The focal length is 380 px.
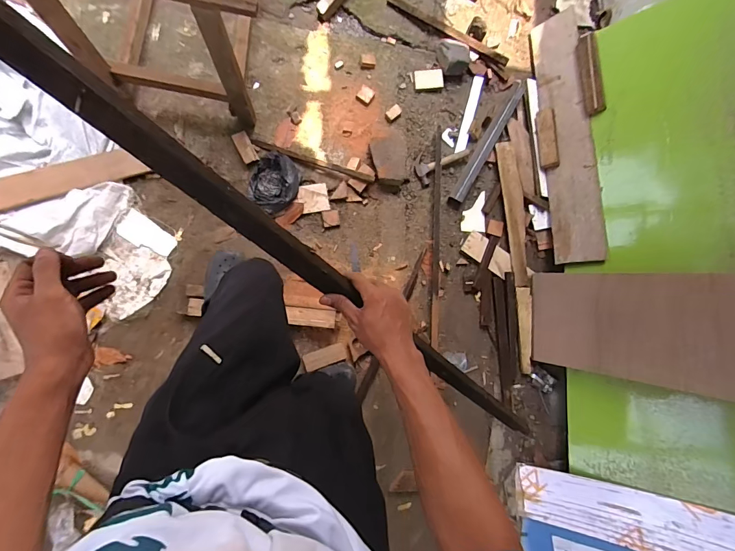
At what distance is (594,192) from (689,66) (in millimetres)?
450

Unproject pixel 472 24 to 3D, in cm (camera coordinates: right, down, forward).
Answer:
(41.7, -99.5, 150.6)

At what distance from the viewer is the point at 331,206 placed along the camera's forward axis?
144.1 cm

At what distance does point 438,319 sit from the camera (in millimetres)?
1385

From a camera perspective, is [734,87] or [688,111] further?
[688,111]

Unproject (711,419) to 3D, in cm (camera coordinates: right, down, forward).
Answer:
(100.3, 41.8, 110.7)

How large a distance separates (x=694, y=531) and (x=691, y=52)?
145.9 cm

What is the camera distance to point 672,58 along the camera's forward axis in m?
1.238

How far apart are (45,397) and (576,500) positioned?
153.9 cm

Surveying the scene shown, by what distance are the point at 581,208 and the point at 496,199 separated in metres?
0.295

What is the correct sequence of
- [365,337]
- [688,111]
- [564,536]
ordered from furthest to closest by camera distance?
[564,536] > [688,111] > [365,337]

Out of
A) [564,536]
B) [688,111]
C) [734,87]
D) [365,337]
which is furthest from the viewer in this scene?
[564,536]

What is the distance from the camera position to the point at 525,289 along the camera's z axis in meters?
1.428

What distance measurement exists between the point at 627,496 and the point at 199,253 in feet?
5.416

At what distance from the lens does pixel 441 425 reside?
0.418 metres

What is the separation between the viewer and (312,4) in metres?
1.529

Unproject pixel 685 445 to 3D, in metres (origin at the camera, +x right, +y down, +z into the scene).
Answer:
(0.954, 0.508, 1.140)

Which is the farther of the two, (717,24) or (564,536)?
(564,536)

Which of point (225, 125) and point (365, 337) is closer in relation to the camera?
point (365, 337)

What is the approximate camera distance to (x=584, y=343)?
51.71 inches

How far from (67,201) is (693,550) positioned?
2.252m

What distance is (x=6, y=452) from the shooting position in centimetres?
31.2

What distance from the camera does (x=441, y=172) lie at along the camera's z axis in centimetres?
146.3
